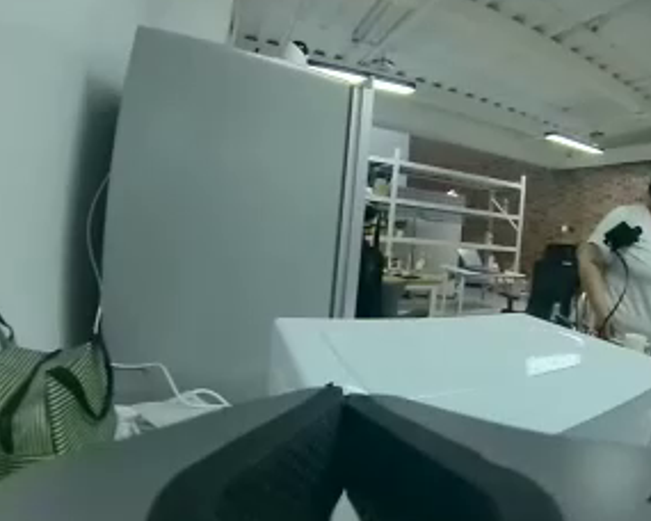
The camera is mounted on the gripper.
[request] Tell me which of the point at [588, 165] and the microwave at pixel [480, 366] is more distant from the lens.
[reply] the point at [588, 165]
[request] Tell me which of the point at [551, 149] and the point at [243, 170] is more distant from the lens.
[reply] the point at [551, 149]
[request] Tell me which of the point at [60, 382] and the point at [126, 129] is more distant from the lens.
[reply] the point at [126, 129]
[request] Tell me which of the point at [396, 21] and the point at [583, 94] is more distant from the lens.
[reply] the point at [583, 94]
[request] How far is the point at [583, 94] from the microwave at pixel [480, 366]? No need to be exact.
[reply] approximately 4.5 m
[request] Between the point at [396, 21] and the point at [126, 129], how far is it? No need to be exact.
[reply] approximately 3.0 m
